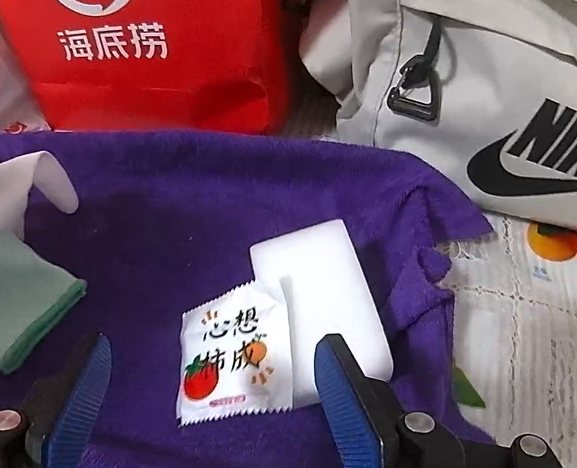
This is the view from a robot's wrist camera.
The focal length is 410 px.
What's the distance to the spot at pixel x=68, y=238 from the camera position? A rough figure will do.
25 cm
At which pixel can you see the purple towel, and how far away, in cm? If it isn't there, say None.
x=177, y=208, 26 cm
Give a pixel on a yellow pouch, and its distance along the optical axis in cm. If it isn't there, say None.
None
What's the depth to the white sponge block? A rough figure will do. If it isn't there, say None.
18 cm
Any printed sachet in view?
yes
